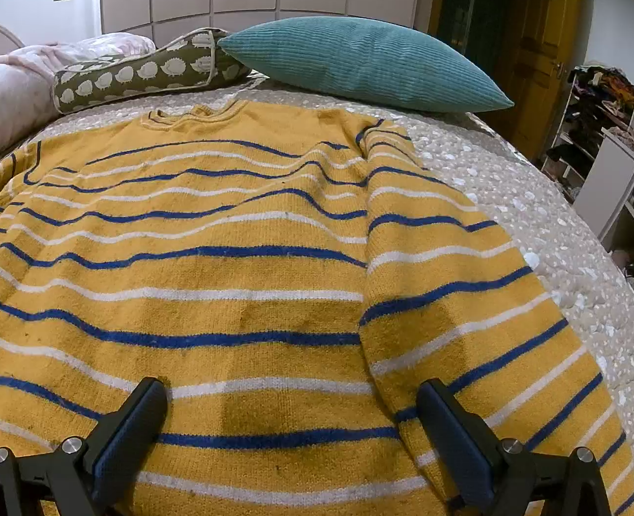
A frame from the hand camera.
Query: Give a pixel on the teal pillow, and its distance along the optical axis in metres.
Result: [361, 63], 0.36 meters
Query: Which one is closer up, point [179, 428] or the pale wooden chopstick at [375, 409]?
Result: I don't see the pale wooden chopstick anywhere in the frame.
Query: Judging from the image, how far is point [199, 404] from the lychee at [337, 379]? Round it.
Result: No lychee in view, so I can't say.
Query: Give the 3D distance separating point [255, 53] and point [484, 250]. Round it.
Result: 0.39 meters
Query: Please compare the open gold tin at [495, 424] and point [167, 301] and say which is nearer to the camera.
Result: No open gold tin in view, so I can't say.
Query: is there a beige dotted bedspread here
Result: Yes
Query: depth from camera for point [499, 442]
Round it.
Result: 0.07 meters
